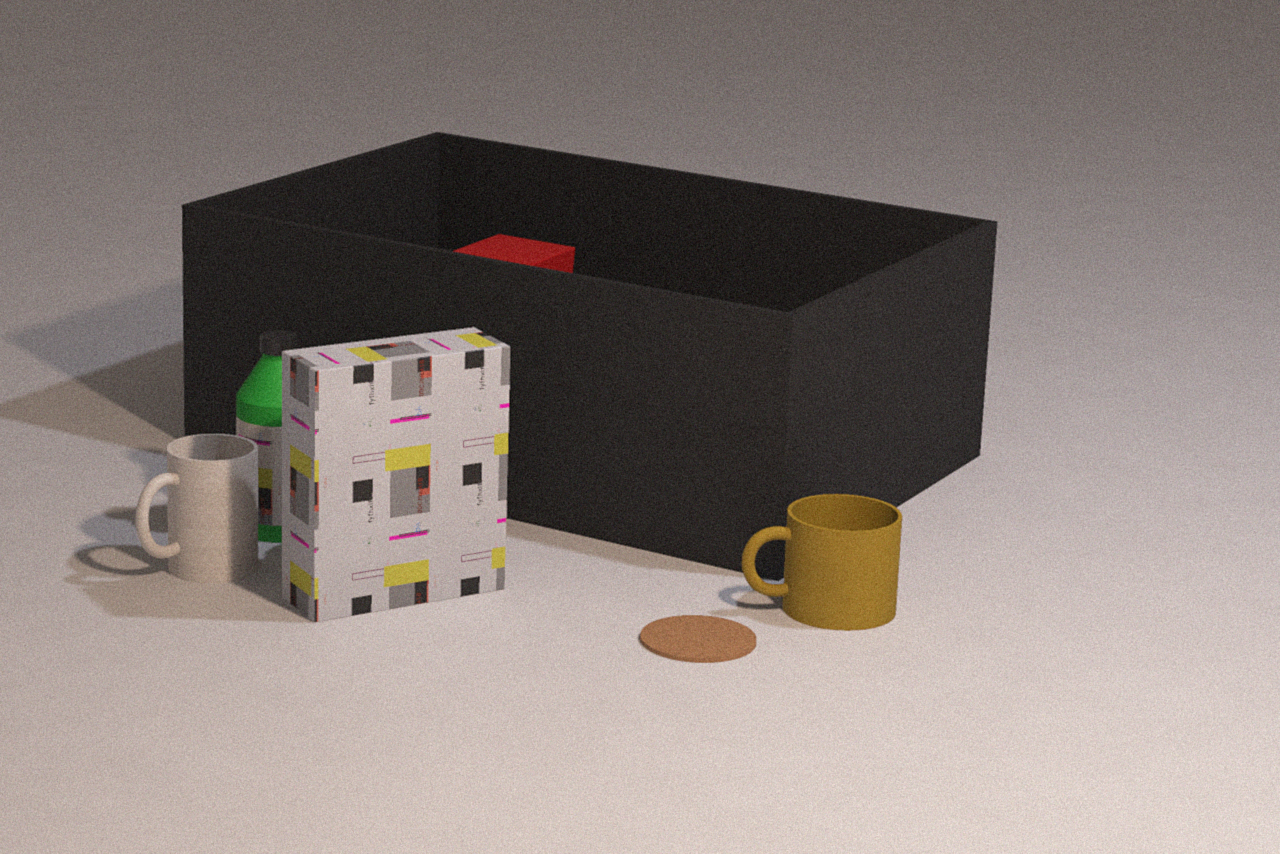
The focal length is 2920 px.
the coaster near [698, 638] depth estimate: 2.20 m
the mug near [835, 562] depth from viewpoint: 2.23 m
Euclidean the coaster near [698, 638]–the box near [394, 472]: 0.26 m
